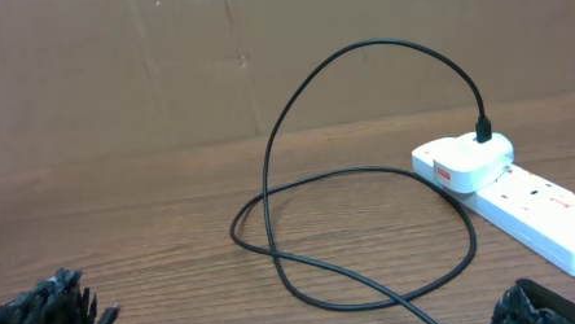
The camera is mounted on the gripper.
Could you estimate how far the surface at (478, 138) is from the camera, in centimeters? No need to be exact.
Approximately 38 centimeters.
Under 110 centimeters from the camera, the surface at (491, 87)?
Yes.
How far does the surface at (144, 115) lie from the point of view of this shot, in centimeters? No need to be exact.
Depth: 67 centimeters.
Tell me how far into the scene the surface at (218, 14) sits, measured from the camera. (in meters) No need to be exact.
I'd say 0.58 meters.
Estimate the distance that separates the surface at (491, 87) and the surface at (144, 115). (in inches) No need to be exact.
I'd say 21 inches.
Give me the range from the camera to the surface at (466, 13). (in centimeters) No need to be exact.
About 53 centimeters.
